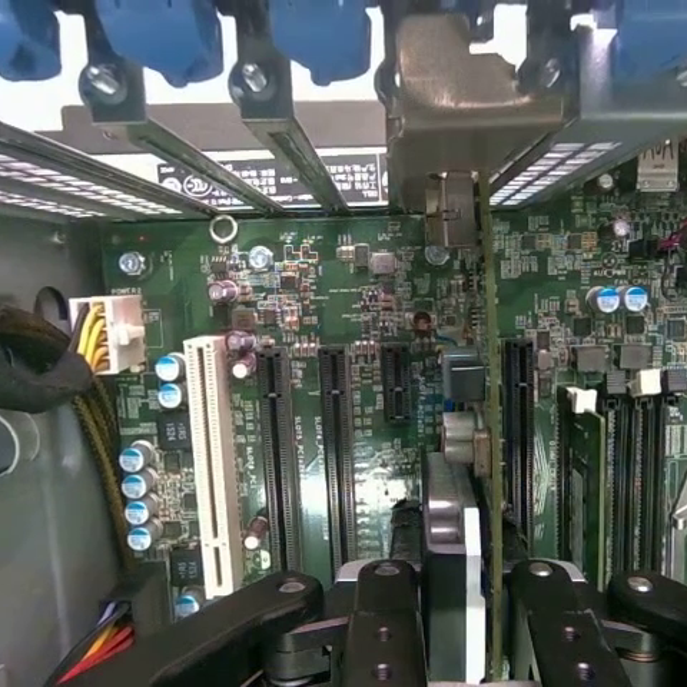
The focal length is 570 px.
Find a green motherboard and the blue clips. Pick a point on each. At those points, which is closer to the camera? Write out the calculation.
Green motherboard: pixel (680, 374), depth ~ 17.8 cm
Blue clips: pixel (325, 36), depth ~ 6.8 cm
Compare the depths: 6.8 < 17.8
Answer: blue clips
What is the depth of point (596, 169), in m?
0.120
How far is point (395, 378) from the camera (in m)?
0.185
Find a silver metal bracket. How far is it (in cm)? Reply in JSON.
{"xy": [452, 86], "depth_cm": 8.0}
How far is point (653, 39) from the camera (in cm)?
7.0
